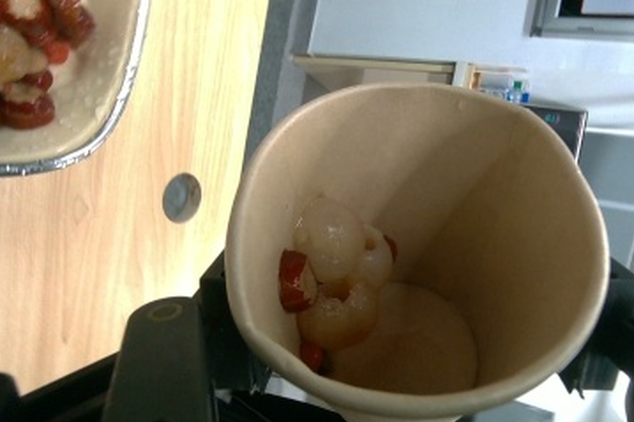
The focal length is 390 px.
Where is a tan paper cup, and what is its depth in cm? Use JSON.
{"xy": [451, 168], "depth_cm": 11.6}
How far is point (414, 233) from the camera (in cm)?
14.4
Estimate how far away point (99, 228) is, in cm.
29.7
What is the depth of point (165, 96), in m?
0.333
